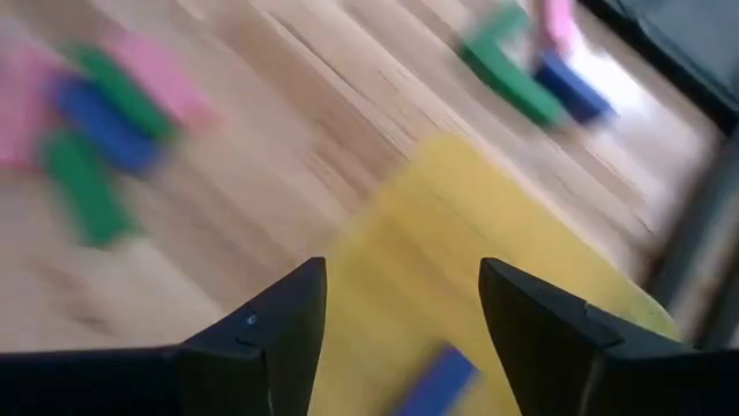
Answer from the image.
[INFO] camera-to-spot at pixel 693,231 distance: 12 inches
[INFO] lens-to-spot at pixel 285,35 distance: 12 inches
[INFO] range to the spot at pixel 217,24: 11 inches
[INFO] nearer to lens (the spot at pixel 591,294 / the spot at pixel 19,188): the spot at pixel 19,188
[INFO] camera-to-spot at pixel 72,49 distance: 10 inches
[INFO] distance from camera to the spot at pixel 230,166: 10 inches
